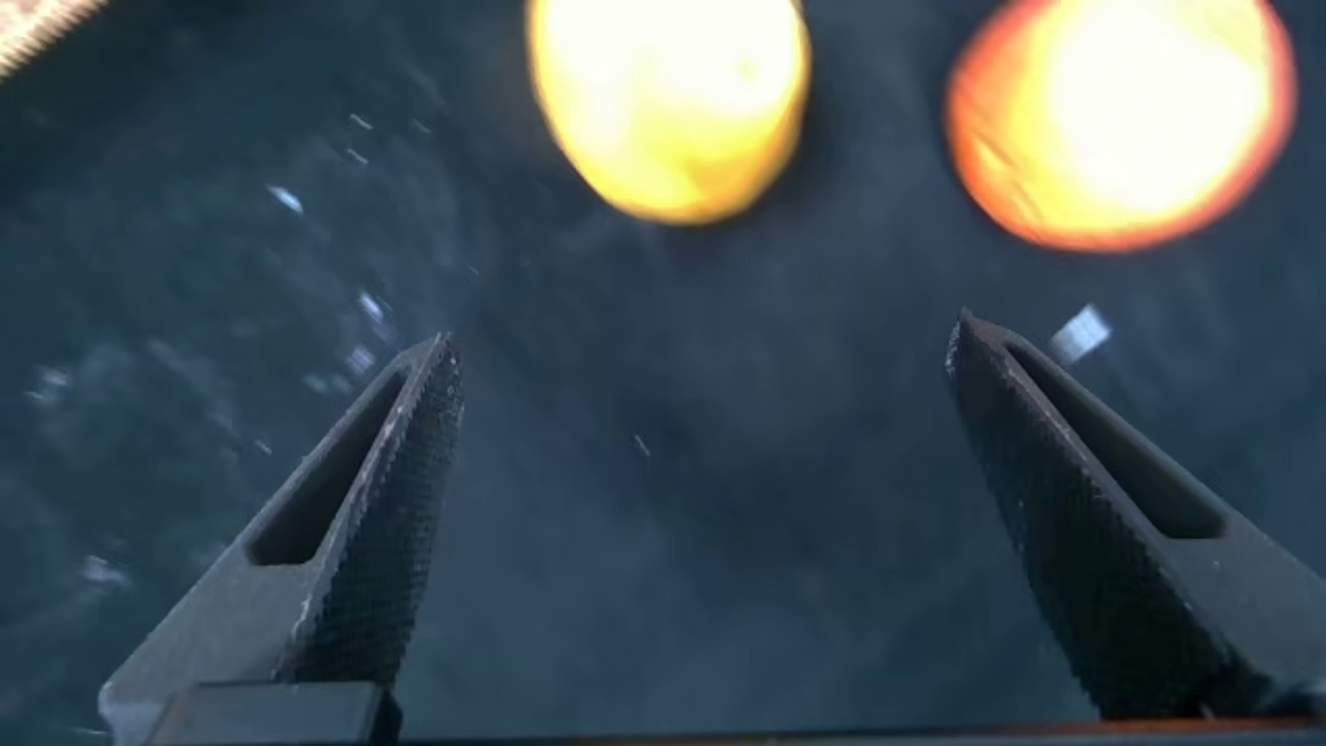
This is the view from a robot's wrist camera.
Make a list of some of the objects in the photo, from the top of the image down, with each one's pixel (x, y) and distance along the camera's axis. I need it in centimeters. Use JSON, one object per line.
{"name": "yellow lemon", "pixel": [670, 110], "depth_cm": 14.1}
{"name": "yellow lemon", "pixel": [1078, 125], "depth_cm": 17.0}

